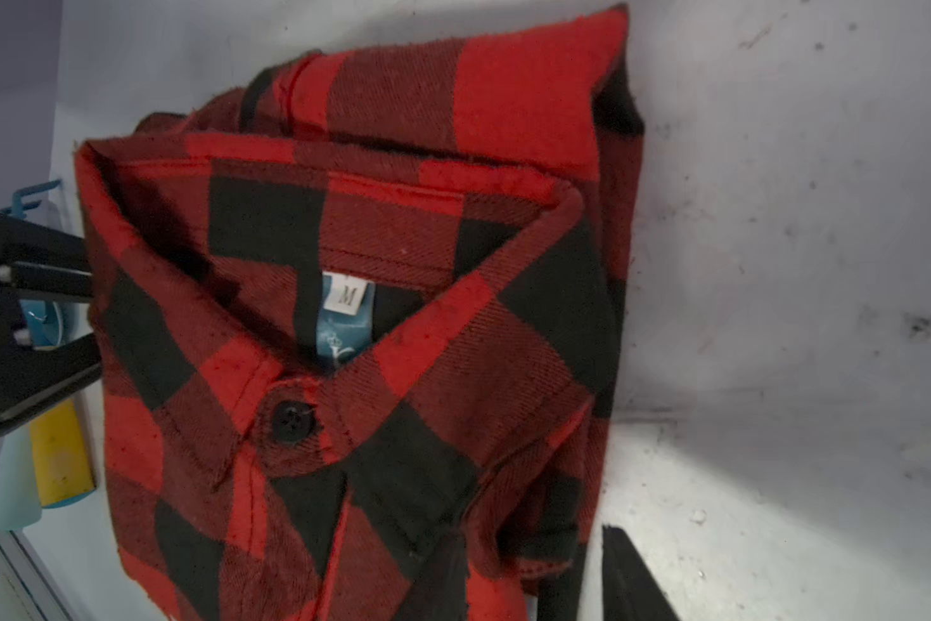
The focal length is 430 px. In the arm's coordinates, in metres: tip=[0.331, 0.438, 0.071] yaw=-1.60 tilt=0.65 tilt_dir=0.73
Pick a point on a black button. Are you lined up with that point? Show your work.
Black button: pixel (287, 418)
Where the gripper would land, going straight down: (572, 499)
Offset right in the picture ~ -0.086 m
Offset up in the picture ~ 0.018 m
Picture right, in the arm's axes = (cos(yaw), sin(yaw)) = (cos(-1.60), sin(-1.60)) = (-0.029, -1.000)
Picture up, in the arm's axes = (-sin(yaw), cos(yaw)) = (1.000, -0.029)
Move = offset right * picture right + offset up * picture up = -0.086 * (-0.029, -1.000) + 0.018 * (1.000, -0.029) = (0.020, 0.085) m
New position = tip + move = (0.331, 0.438) + (0.020, 0.085) = (0.351, 0.523) m
Distance to move = sqrt(0.020**2 + 0.085**2) = 0.087 m
Lined up (within 0.02 m)? 0.087 >= 0.02, so no
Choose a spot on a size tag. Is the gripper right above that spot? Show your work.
Size tag: pixel (345, 318)
Where the gripper would land, going straight down: (572, 499)
Offset right in the picture ~ -0.072 m
Offset up in the picture ~ 0.047 m
Picture right, in the arm's axes = (cos(yaw), sin(yaw)) = (cos(-1.60), sin(-1.60)) = (-0.029, -1.000)
Picture up, in the arm's axes = (-sin(yaw), cos(yaw)) = (1.000, -0.029)
Move = offset right * picture right + offset up * picture up = -0.072 * (-0.029, -1.000) + 0.047 * (1.000, -0.029) = (0.049, 0.071) m
New position = tip + move = (0.331, 0.438) + (0.049, 0.071) = (0.380, 0.509) m
Distance to move = sqrt(0.049**2 + 0.071**2) = 0.086 m
Lined up (within 0.02 m)? 0.086 >= 0.02, so no
